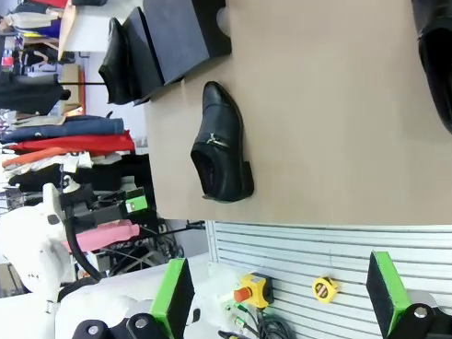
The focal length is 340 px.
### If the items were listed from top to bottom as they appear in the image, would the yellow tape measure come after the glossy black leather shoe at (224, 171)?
Yes.

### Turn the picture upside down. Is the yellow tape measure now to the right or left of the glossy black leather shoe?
Left.

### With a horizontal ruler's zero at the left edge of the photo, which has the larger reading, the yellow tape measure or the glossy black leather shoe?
The yellow tape measure.

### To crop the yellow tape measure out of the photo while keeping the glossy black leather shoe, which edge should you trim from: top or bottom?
Bottom.

